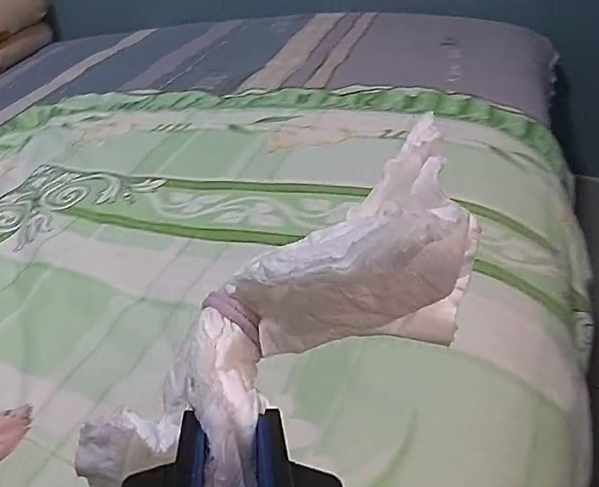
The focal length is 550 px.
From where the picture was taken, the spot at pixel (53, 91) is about 1.293 m away.
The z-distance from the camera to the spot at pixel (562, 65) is 1.418 m.
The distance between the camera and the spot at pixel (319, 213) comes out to 0.531 m.
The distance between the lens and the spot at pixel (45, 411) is 0.370 m.
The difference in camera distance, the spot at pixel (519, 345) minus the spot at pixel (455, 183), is -0.172 m.
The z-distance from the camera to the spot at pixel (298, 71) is 1.099 m.
